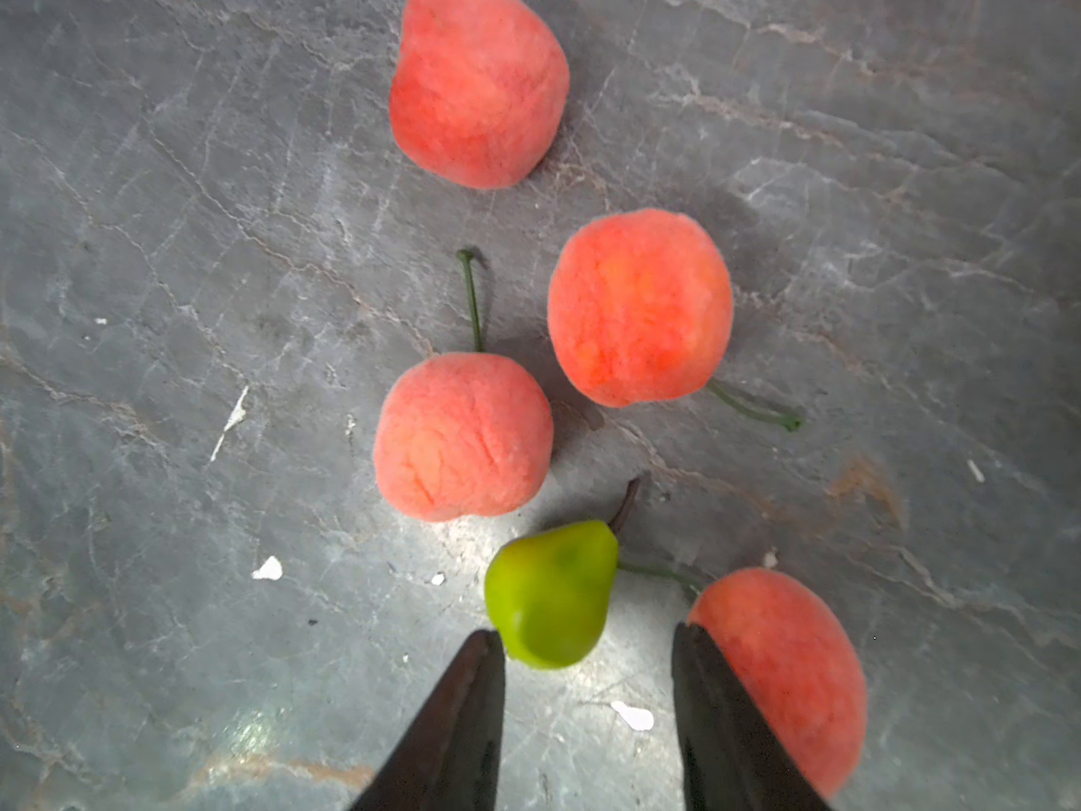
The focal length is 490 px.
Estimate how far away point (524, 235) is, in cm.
13.9
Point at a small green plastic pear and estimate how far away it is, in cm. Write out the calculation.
Location: (550, 577)
Endpoints: (498, 552), (613, 580)
Size in the image = √((613 − 498)² + (580 − 552)²) = 118 px
Physical size ≈ 2.8 cm
Depth = focal length × physical size / size in the image = 490 × 2.8 / 118 = 11.6 cm
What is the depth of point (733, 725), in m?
0.067
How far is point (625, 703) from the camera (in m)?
0.133
